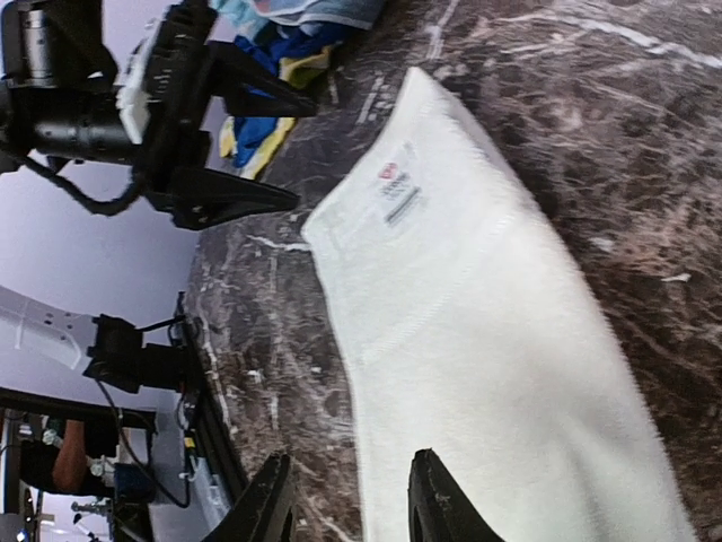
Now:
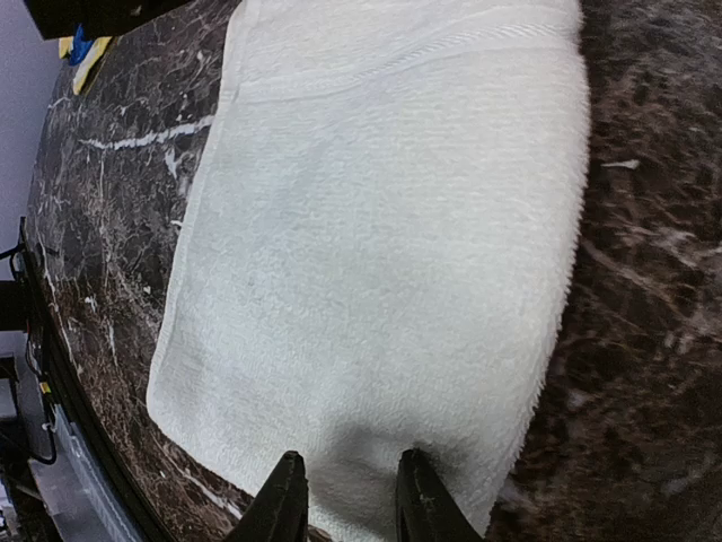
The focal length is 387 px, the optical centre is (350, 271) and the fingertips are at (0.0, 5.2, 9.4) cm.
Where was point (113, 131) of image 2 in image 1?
[285, 234]
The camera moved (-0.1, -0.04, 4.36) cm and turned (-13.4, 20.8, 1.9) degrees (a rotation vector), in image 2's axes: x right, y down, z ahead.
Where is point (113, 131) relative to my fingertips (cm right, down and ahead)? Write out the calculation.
In image 1: (285, 234)
Lens distortion: too large to triangulate
Depth: about 22.4 cm
Right of the camera: about -16.6 cm
Down from the camera: about -9.8 cm
Offset = (right, down, depth) - fingertips = (-16.6, -9.8, 22.4) - (0.0, 5.2, 9.4) = (-16.6, -15.0, 13.0) cm
Between the fingers? no
